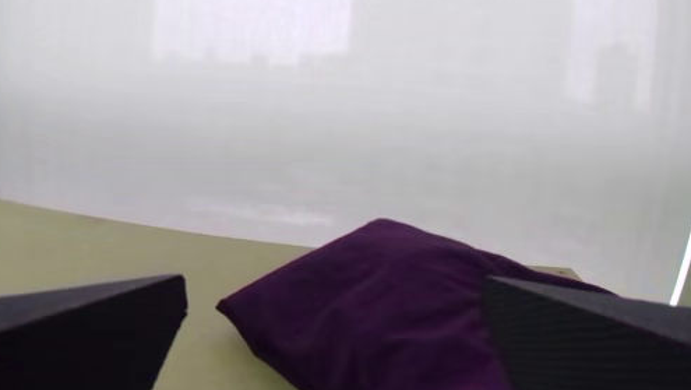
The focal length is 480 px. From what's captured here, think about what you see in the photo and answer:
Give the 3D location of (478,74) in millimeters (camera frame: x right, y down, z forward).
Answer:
(181, -162, 622)

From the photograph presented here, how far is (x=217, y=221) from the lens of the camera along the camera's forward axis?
2.286 feet

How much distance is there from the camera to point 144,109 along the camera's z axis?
0.663 m

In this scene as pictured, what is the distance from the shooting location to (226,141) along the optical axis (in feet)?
2.187

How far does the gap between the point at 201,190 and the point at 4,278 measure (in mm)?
345

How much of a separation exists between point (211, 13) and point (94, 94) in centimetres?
23.0

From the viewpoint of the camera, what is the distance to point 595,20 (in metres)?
0.590

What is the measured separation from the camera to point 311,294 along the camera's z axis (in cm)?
34.3

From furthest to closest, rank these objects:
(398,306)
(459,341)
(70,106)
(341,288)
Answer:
(70,106) > (341,288) > (398,306) > (459,341)

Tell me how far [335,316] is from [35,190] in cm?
67.0

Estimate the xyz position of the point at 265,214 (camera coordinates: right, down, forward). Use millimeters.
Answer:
(-115, 29, 688)

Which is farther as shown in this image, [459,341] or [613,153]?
[613,153]

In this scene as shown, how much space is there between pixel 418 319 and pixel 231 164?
18.05 inches

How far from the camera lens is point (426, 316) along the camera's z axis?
0.938 feet

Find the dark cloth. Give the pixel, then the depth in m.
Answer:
(379, 343), 0.269 m

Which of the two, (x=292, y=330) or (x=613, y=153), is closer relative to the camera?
(x=292, y=330)

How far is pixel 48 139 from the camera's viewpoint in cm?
68.5

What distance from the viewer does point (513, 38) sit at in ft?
1.988
